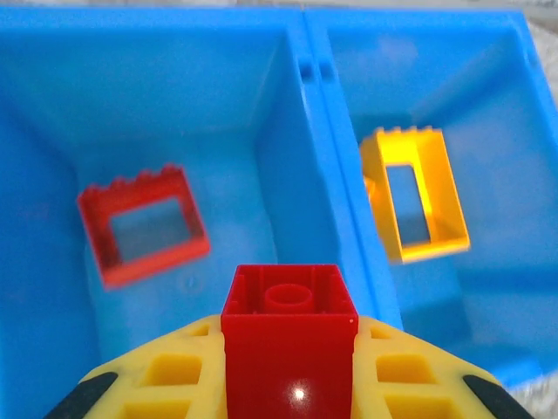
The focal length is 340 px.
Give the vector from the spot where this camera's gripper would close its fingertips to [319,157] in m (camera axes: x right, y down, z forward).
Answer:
(0.016, -0.059, 0.066)

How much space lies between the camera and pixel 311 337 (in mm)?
81

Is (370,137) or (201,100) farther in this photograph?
(370,137)

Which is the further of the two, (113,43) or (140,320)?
(140,320)

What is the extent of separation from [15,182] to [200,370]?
13.6 cm

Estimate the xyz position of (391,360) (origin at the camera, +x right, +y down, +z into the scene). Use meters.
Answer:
(0.022, 0.030, 0.068)

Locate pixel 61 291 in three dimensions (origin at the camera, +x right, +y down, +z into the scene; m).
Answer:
(-0.116, 0.043, 0.178)

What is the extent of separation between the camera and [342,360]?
0.263 feet

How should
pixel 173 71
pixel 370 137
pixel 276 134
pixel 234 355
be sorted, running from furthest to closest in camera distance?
pixel 370 137 → pixel 276 134 → pixel 173 71 → pixel 234 355

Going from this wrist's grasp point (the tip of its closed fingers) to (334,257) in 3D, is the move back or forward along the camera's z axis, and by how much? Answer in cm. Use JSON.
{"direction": "forward", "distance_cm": 6.5}

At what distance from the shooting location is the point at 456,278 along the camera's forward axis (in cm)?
28.8

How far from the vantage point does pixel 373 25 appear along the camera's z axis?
7.18 inches

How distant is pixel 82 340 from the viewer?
193mm

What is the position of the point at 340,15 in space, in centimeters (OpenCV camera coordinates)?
(3.0, -10.2, 17.7)

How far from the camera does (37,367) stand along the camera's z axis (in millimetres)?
141

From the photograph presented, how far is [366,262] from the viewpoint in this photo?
153 mm

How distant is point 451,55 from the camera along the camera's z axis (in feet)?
0.74

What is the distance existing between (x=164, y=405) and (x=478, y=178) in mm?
268

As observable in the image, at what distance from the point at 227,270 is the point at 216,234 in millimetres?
27

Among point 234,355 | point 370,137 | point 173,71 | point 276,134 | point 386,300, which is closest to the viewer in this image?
point 234,355

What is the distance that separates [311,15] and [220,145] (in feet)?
0.39

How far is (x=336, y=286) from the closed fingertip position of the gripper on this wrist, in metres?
0.02

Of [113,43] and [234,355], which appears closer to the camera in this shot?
[234,355]

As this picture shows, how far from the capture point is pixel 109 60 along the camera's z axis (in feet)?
0.53

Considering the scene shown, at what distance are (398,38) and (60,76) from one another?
0.18 metres

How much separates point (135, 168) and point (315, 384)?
20.7 cm

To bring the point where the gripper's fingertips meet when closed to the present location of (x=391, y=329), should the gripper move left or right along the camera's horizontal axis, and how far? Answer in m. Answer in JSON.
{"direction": "right", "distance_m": 0.025}
